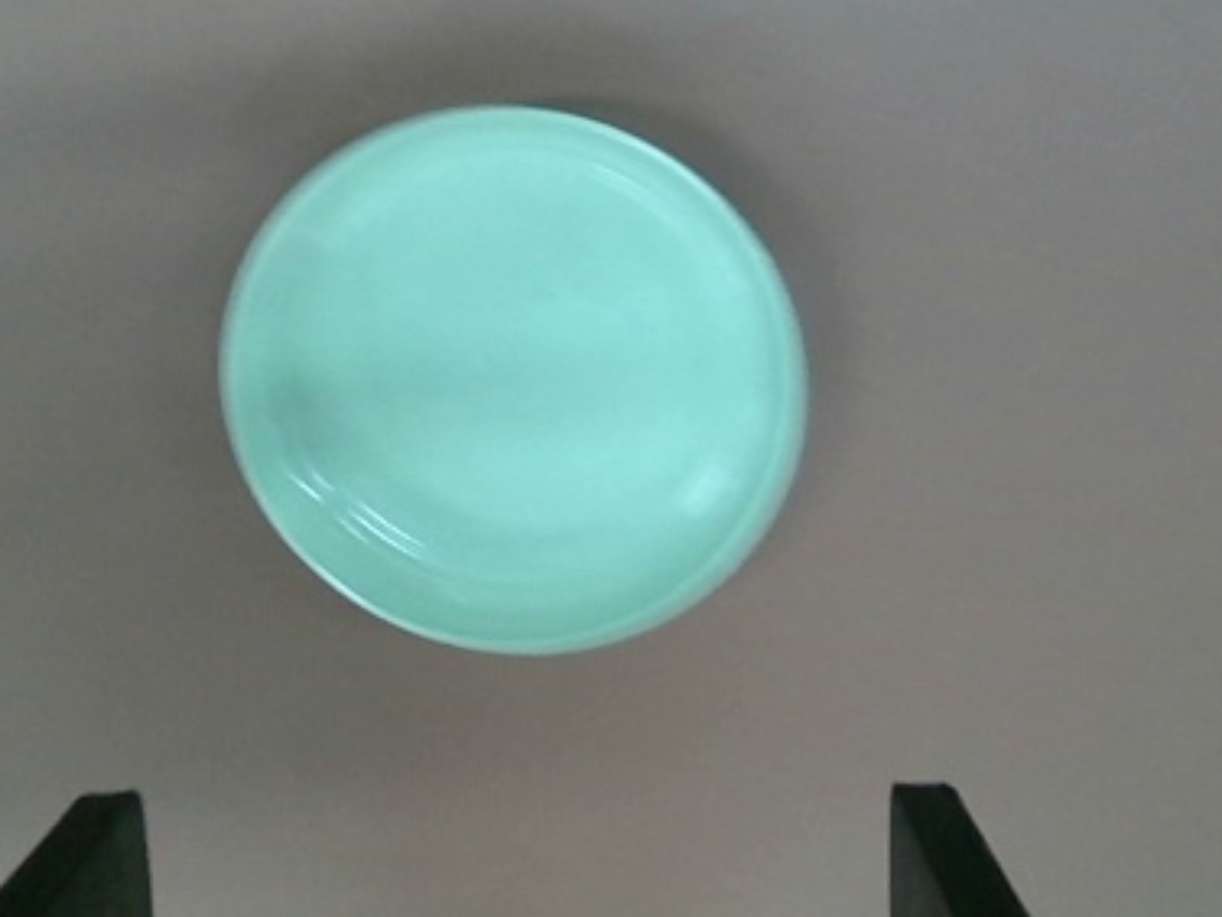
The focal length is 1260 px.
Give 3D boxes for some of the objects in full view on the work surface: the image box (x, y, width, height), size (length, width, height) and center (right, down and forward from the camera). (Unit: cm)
turquoise plate: [221, 107, 585, 547], [19.6, 19.3, 2.2], [-3.4, -2.5, 44.6] cm

